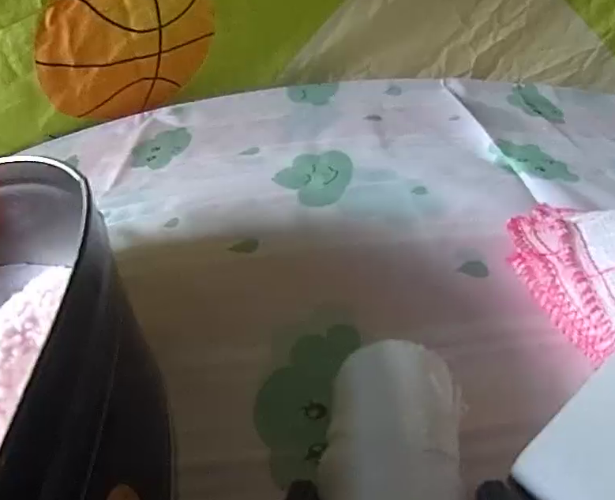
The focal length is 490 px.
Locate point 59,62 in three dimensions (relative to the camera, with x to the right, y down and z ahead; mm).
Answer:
(-199, -160, 329)

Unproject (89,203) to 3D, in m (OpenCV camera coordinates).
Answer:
(-0.061, -0.016, 0.126)

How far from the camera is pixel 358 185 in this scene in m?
0.251

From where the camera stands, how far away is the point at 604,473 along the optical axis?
0.283 ft

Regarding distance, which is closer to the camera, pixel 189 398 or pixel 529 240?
pixel 189 398

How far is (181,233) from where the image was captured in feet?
0.767

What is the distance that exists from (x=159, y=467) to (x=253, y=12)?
0.328 metres

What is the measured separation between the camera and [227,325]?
178 millimetres

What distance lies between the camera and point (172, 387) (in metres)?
0.157

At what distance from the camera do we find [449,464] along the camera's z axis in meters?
0.098

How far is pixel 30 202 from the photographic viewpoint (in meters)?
0.190

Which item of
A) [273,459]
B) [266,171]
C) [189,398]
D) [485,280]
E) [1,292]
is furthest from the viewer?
[266,171]

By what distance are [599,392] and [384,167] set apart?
18.6 cm

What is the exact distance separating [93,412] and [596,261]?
15.8 centimetres

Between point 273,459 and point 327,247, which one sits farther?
point 327,247

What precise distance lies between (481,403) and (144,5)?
1.137 ft

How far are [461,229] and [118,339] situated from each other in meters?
0.154

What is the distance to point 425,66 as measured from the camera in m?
0.393

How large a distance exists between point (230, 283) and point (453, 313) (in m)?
0.090

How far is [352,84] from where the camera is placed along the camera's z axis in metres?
0.386

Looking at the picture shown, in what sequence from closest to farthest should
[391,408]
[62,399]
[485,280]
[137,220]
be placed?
[62,399] → [391,408] → [485,280] → [137,220]

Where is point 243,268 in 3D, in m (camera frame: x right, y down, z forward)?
(-0.027, 0.007, 0.204)
